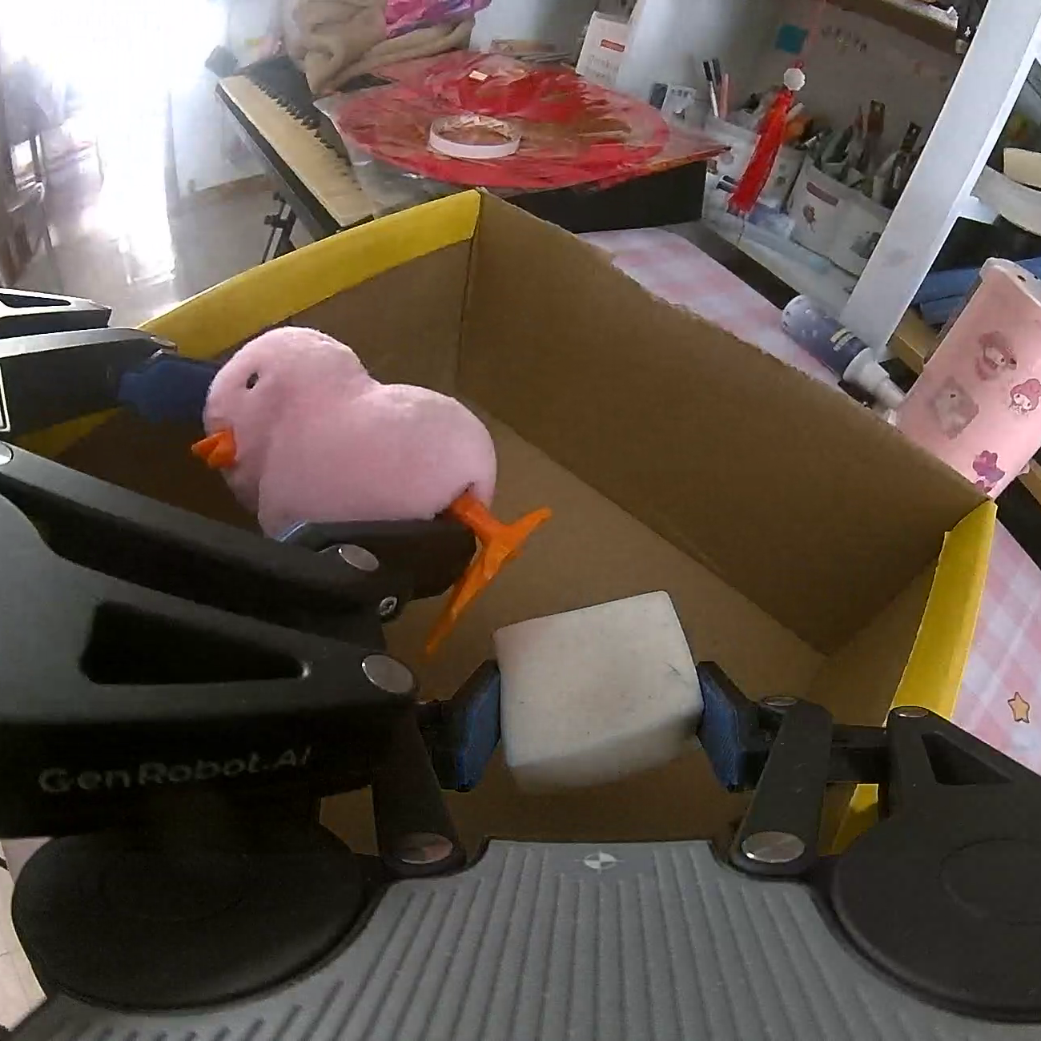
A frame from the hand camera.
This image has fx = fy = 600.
Is the pixel column number of the cardboard box at (695, 468) higher than that of the image's centre column?
yes
Suppose a sheet of paper hides the photo's left half. Would most of the cardboard box at (695, 468) be hidden?
no
